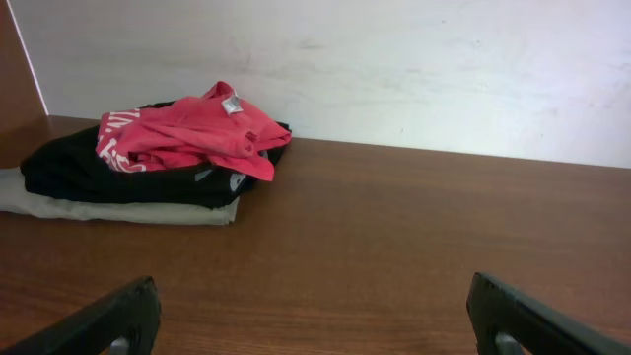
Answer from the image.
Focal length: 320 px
Ignoring left-right and up-down, how far ahead of the fingers along the gripper's axis is the red garment near (213, 128)? No need to be exact. Write numbers in words. thirteen inches
Need the left-right offset of the red garment near (213, 128) wrt the fingertips. No need to be exact. Write numbers in words. left five inches
